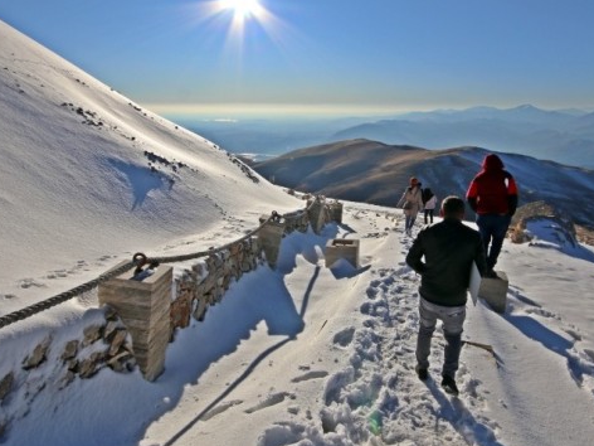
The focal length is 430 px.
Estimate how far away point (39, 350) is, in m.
3.449
